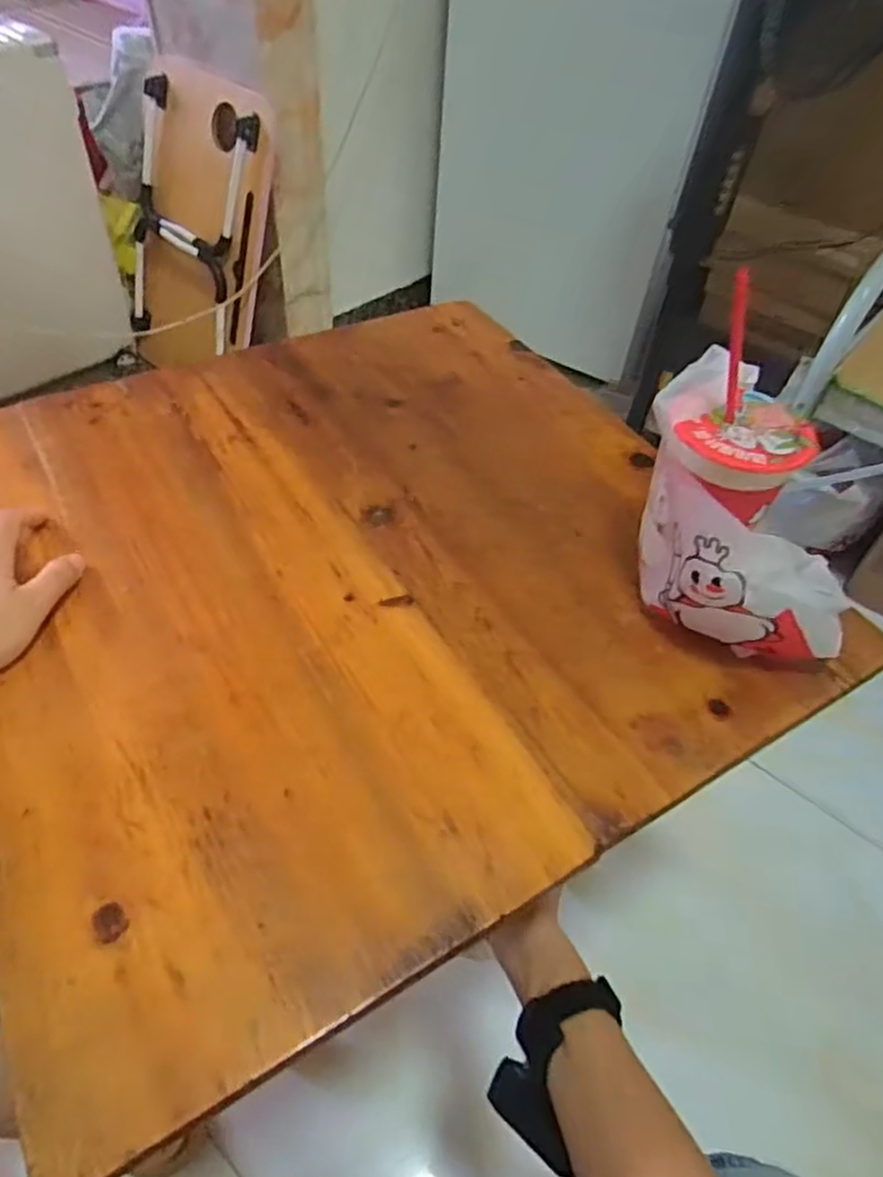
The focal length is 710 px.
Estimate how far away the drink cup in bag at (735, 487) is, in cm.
46.7
